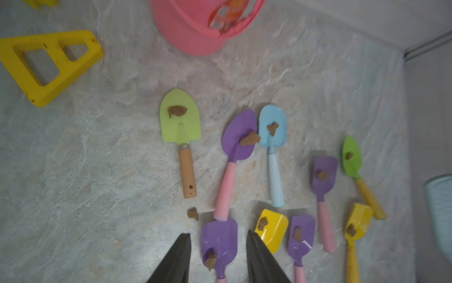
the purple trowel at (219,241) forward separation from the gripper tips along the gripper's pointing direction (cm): 13
